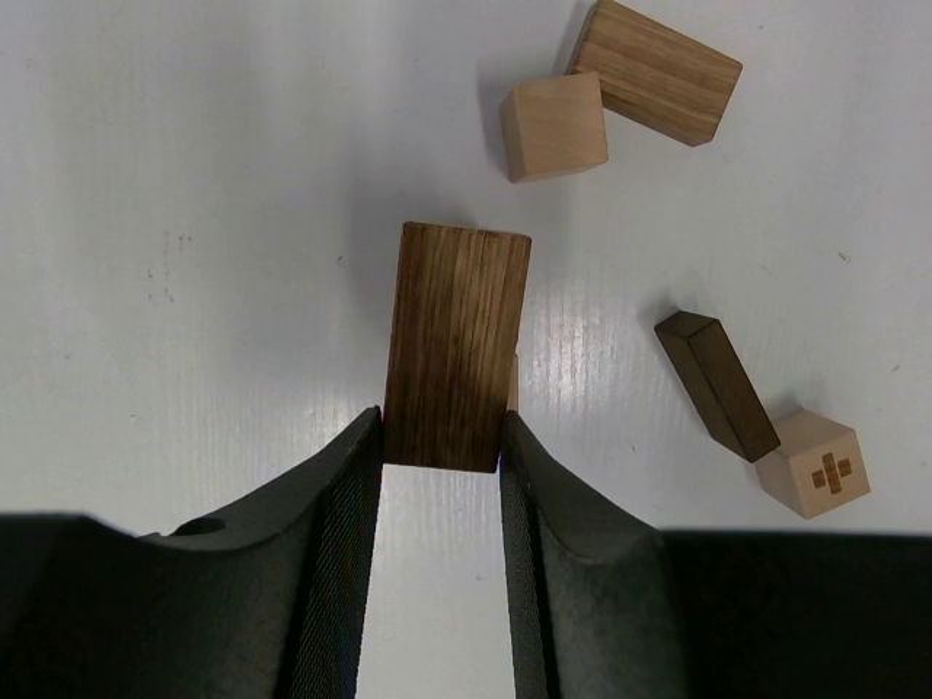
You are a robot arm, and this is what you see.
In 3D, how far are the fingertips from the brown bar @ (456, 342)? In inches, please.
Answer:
about 1.0in
